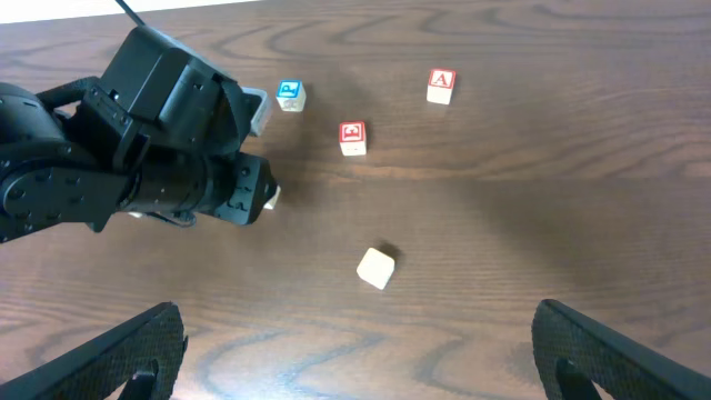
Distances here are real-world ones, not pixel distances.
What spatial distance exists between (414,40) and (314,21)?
0.166m

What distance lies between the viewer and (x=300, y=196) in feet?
1.486

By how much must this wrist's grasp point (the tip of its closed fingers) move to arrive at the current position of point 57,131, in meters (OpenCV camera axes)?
(-0.160, -0.071, 0.099)

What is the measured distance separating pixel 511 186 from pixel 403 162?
13.0 centimetres

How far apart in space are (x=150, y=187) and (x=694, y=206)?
527mm

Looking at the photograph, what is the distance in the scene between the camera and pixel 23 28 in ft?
2.179

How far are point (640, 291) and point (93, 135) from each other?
1.610 feet

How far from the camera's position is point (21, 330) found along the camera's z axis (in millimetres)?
430

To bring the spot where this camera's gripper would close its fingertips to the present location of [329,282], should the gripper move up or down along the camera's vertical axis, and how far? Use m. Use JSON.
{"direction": "down", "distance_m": 0.060}

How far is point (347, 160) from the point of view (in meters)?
0.465

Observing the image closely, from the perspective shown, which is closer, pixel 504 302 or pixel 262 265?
pixel 504 302

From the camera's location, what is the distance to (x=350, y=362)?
370 mm

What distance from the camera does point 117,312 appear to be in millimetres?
423

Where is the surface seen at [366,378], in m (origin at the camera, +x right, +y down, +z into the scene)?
(0.014, 0.182, 0.362)

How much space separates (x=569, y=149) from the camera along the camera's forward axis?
0.431 m

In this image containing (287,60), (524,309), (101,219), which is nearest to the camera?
(101,219)

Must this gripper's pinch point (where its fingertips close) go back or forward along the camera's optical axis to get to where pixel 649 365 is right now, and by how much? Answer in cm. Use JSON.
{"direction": "back", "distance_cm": 3.3}

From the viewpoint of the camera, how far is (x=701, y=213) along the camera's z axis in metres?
0.381

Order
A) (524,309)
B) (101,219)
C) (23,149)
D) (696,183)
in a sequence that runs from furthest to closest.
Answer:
(696,183), (524,309), (101,219), (23,149)

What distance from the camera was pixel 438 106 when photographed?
47.9 centimetres

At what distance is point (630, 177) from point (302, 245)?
385 mm

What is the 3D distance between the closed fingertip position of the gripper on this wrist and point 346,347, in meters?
0.307

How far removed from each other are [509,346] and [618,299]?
12.1 centimetres

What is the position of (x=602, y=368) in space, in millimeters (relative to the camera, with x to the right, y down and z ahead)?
(48, 32, 68)

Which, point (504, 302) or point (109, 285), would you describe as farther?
point (109, 285)

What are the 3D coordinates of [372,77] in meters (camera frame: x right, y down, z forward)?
(0.029, -0.172, 0.512)
